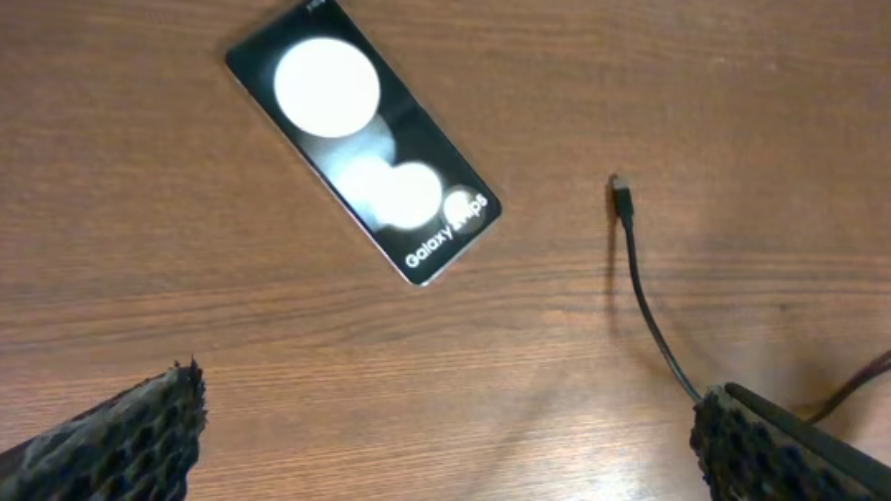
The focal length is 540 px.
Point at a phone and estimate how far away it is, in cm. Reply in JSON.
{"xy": [311, 68], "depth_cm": 29.5}
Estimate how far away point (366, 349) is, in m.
0.29
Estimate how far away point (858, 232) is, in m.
0.40
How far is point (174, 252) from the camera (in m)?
0.28
